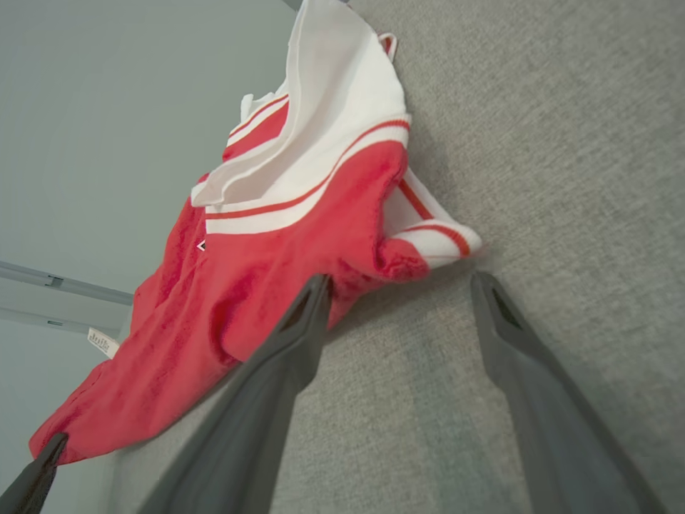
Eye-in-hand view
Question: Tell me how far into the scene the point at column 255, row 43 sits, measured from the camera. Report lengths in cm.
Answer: The depth is 59.2 cm.

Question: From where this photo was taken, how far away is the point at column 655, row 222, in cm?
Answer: It's about 6.7 cm away.

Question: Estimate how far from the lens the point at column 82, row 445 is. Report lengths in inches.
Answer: Roughly 11.5 in from the viewpoint.

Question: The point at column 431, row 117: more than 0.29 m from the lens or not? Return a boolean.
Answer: False

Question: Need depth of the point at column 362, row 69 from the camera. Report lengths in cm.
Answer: Somewhere near 16.6 cm.

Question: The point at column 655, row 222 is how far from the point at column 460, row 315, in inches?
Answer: They're about 2.0 in apart.

